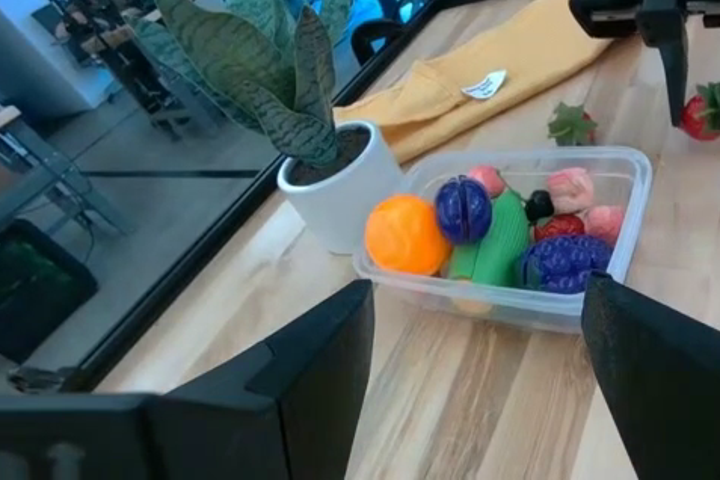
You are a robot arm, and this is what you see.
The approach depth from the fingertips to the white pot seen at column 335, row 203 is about 0.264 m.
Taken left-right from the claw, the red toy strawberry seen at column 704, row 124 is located 0.169 m to the right.
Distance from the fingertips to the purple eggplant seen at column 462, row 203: 0.171 m.
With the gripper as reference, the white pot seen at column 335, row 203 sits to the left.
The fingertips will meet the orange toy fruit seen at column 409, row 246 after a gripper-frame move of 0.022 m to the left, 0.064 m down and 0.175 m forward.
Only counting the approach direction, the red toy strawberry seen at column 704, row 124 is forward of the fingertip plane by 0.224 m.
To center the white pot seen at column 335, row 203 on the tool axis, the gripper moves 0.084 m to the left and 0.067 m down.
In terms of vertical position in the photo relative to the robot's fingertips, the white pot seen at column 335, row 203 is further up.
